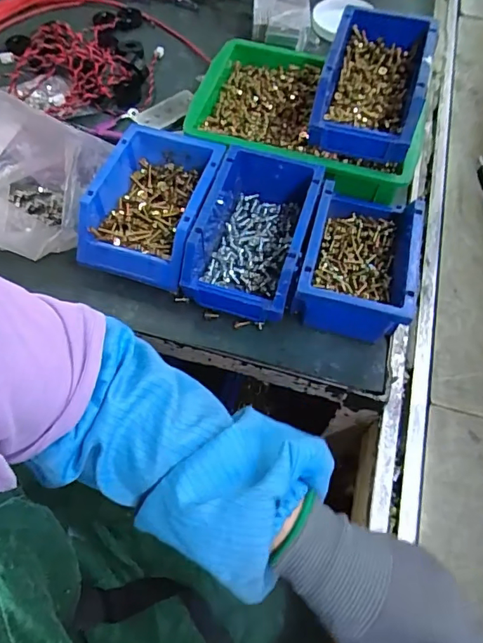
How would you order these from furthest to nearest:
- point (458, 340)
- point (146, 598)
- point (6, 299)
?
point (458, 340) → point (146, 598) → point (6, 299)

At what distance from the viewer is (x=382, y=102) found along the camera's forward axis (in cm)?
51.3

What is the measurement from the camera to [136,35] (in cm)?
72.1

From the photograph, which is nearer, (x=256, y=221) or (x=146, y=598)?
(x=146, y=598)

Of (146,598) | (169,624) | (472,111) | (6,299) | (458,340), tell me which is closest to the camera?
(6,299)

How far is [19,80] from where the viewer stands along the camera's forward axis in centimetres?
63.1

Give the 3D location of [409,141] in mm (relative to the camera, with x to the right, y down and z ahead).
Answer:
(165, -177, 463)

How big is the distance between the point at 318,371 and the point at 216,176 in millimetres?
220

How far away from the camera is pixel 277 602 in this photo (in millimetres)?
480

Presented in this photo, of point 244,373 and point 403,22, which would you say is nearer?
point 244,373

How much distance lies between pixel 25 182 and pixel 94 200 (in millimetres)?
131

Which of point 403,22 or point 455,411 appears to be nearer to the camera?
point 455,411

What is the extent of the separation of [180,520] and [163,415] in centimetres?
6.5

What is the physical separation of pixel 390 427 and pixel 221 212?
290 mm

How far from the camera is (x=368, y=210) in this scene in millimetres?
509

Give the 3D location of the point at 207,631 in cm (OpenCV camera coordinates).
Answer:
(-3.2, 29.8, 45.4)

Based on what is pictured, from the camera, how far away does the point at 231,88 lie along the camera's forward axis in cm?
57.4

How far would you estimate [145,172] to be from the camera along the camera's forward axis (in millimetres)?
527

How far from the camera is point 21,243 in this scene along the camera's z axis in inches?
18.78

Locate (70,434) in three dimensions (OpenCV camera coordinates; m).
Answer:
(-0.107, 0.071, 0.298)

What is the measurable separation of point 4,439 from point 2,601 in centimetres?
8.4

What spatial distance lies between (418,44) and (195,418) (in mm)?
468

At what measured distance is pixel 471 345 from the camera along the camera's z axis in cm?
48.8
